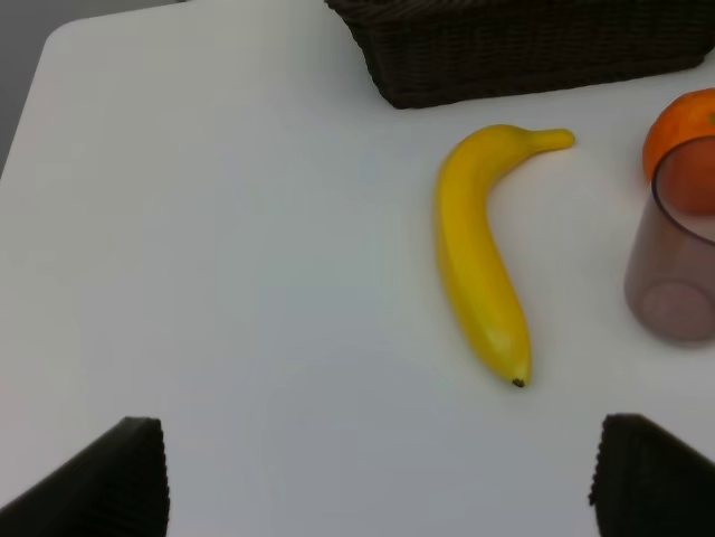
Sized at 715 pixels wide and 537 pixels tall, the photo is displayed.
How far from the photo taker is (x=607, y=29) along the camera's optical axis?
18.04 inches

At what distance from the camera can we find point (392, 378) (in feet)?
1.287

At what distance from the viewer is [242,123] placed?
1.754 ft

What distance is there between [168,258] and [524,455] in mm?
262

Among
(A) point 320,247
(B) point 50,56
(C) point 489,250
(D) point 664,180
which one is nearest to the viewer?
(D) point 664,180

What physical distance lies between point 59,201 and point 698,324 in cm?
43.2

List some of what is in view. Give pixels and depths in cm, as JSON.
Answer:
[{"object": "banana", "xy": [482, 252], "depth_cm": 40.1}, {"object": "orange", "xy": [683, 130], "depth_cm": 40.6}, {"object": "cup", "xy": [676, 256], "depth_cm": 31.4}]

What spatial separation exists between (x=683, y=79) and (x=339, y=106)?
254mm

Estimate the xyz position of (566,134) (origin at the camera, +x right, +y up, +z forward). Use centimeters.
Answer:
(14.5, 9.0, 47.5)

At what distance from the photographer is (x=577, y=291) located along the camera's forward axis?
1.349ft

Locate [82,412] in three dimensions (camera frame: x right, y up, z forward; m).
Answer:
(-0.162, -0.087, 0.404)

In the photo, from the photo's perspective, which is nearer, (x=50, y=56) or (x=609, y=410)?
(x=609, y=410)

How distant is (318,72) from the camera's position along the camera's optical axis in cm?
55.9

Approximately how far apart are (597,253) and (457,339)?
106 mm

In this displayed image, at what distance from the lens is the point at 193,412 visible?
395 mm

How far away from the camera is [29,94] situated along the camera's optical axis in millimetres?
588

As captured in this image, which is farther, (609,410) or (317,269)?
(317,269)

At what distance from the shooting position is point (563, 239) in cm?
43.4
